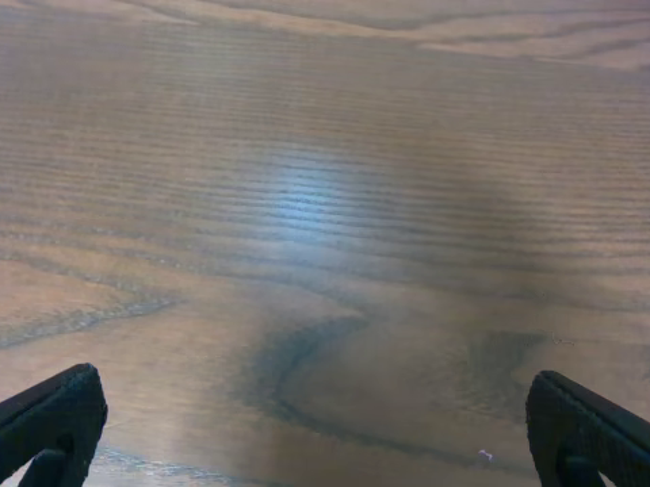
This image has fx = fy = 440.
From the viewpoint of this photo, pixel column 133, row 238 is 20 centimeters away.
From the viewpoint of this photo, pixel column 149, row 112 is 23 centimeters away.
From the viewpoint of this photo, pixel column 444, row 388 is 18 centimeters away.
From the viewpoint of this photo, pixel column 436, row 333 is 19 centimeters away.
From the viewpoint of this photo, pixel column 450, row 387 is 18 centimeters away.
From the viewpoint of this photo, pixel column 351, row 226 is 21 centimeters away.
